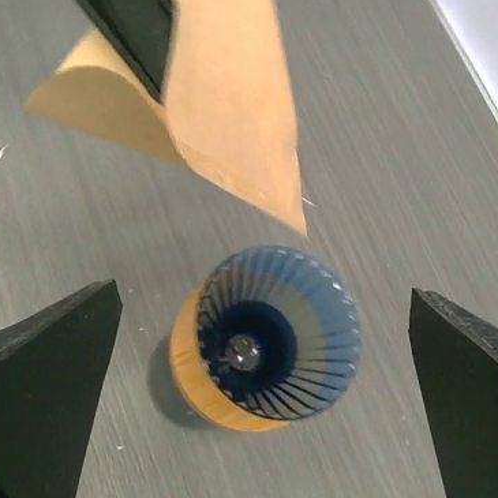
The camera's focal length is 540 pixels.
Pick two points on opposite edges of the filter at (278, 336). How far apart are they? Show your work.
True span: about 9.4 cm
Edges: (278, 247), (278, 419)
Apparent span = 419 - 247 = 172 px
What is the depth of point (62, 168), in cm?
48.1
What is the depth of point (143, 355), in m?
0.444
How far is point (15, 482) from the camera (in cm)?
9.2
